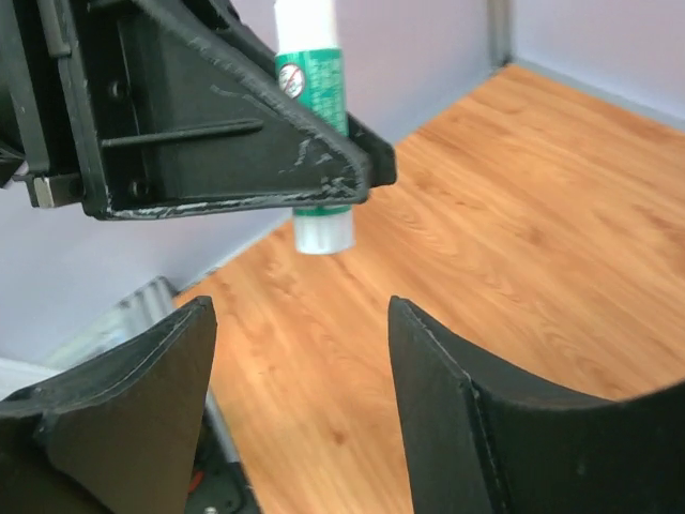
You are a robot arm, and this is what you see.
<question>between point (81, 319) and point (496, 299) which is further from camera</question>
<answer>point (81, 319)</answer>
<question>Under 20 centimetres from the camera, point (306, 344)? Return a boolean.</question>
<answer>false</answer>
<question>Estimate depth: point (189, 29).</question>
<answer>13 centimetres</answer>
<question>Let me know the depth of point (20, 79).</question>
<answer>13 centimetres</answer>
